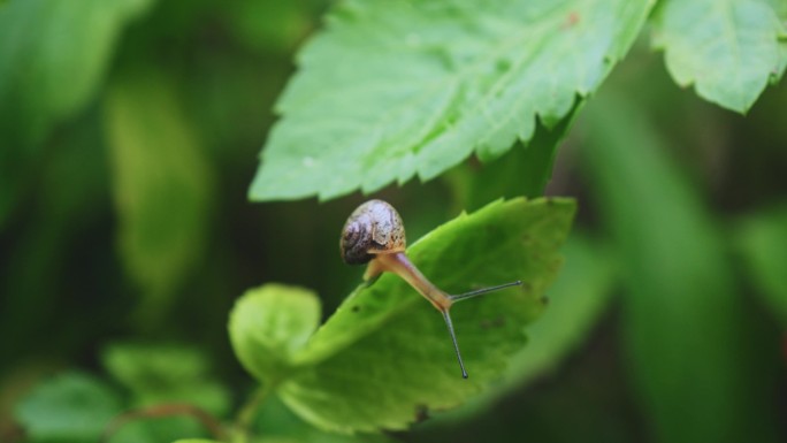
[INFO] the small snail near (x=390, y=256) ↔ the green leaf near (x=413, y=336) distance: 0.4 inches.
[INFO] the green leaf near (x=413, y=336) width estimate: 0.6 inches.
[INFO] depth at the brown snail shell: 5.8 inches.
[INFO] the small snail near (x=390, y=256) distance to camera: 5.8 inches.
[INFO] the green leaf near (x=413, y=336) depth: 5.8 inches.
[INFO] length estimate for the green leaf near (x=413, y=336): 1.5 inches.
